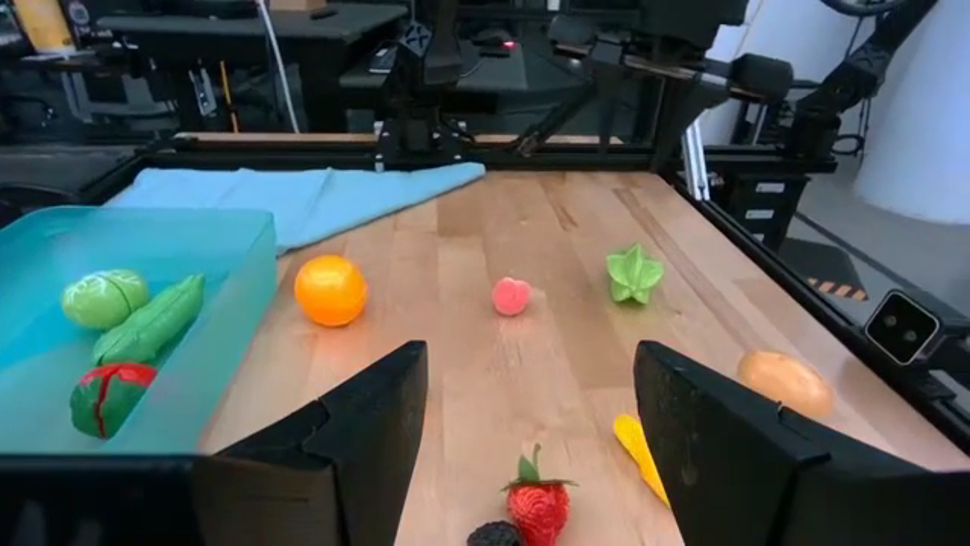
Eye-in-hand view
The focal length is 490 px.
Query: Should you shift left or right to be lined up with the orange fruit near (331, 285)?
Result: left
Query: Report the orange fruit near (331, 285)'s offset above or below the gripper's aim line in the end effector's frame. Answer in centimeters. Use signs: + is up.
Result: -8
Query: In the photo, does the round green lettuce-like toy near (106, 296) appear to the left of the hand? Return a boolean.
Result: True
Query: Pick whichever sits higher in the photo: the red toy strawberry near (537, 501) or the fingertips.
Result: The fingertips
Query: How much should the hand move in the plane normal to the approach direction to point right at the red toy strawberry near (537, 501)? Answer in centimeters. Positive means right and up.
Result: (1, -13)
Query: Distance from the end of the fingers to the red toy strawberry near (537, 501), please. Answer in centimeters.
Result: 16
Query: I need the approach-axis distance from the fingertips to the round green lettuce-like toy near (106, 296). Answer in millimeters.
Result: 226
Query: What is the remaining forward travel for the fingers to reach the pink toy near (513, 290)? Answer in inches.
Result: 11
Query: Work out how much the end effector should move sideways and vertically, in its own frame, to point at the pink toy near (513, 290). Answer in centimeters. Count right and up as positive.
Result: (1, -9)
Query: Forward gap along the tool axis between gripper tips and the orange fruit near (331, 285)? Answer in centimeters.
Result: 25
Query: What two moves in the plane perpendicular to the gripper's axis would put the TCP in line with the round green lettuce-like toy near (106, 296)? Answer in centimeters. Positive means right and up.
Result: (-29, -8)
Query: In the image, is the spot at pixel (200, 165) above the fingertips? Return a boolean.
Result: True
